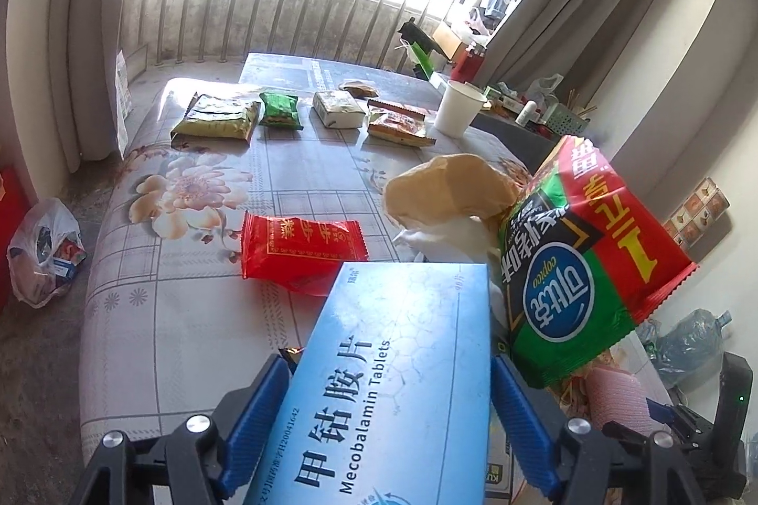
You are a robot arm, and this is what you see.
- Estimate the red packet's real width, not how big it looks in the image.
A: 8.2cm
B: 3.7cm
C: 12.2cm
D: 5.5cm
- D
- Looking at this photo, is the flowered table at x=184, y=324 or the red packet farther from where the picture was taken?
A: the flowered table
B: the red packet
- B
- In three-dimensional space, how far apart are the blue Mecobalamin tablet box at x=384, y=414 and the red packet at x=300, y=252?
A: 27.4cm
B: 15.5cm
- B
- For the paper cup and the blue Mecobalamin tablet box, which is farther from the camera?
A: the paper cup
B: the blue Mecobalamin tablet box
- A
